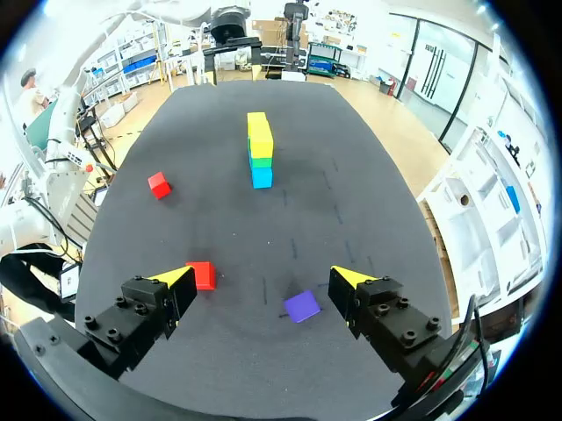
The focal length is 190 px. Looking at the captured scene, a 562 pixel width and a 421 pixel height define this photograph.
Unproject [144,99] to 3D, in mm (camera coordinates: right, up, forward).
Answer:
(-2268, 1914, 2393)

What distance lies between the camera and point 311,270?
23.5 centimetres

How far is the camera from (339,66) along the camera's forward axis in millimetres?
3161

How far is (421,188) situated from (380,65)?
4.12m

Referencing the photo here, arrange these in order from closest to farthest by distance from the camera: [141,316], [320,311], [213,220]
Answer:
[141,316]
[320,311]
[213,220]

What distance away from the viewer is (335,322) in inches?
7.59

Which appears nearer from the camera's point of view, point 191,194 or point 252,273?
point 252,273

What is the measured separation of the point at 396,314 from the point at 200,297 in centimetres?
22.3

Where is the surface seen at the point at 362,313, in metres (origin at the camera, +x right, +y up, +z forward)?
(0.039, -0.046, 0.062)

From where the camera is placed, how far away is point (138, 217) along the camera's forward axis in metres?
0.27

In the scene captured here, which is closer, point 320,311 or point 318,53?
point 320,311

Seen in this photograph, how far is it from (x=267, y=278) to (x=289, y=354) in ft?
0.35

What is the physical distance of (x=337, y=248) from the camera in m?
0.25

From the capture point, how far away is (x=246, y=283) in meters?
0.22

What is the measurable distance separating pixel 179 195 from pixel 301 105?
1.454 feet

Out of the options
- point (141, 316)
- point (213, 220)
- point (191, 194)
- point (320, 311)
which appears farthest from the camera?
point (191, 194)

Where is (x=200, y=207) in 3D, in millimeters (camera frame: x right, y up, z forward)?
(-111, -4, 286)

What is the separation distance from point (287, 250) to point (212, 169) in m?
0.20

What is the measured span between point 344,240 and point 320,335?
143 mm

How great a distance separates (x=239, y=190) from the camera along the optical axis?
1.009ft

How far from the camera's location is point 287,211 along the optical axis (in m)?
0.29

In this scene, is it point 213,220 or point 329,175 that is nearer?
point 213,220

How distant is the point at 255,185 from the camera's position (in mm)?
307
